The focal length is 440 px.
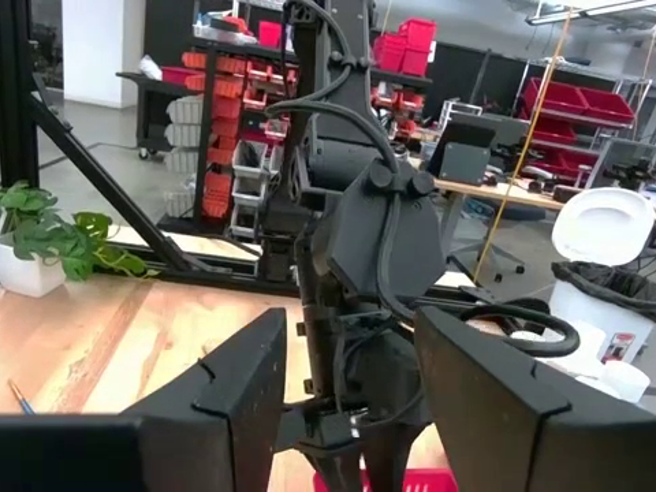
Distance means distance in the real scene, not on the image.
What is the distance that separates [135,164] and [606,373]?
3.61 metres

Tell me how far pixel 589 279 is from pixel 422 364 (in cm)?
211.9

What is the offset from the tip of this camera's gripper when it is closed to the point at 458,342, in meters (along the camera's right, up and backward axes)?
(0.020, 0.001, 0.024)

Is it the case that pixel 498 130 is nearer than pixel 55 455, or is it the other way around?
pixel 55 455

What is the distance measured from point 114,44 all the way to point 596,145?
464.3 cm

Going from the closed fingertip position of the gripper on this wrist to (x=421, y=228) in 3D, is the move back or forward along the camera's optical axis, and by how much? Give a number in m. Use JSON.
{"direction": "forward", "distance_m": 0.127}

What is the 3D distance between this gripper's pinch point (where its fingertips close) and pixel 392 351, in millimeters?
157

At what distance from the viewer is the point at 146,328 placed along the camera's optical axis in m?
0.52

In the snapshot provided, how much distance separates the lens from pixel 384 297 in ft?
0.70

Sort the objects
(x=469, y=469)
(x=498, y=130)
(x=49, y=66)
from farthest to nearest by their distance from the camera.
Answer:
(x=49, y=66) → (x=498, y=130) → (x=469, y=469)

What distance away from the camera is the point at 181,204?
2.63 m

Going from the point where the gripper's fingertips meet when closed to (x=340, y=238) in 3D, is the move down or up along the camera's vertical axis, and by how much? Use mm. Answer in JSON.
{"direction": "up", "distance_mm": 23}

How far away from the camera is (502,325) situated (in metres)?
0.71

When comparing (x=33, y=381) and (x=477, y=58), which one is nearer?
(x=33, y=381)

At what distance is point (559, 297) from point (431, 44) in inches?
48.87

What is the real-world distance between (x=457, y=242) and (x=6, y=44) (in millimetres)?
3214

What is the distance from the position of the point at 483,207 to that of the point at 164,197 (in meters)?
2.37

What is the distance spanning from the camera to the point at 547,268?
11.334 ft

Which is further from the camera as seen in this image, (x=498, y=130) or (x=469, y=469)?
(x=498, y=130)

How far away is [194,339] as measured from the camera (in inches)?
20.48

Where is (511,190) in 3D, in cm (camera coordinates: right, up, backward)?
(91.7, 27.6, -226.5)

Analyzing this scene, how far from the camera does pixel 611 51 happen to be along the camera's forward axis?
4.79m

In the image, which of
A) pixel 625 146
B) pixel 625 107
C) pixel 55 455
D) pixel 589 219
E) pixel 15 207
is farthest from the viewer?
pixel 625 107

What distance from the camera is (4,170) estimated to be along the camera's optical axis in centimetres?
54.0

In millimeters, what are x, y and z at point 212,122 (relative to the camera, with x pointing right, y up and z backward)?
(-593, 634, -2252)

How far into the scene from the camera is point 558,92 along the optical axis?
14.453ft

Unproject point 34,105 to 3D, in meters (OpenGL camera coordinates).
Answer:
(-0.361, 0.173, -0.527)
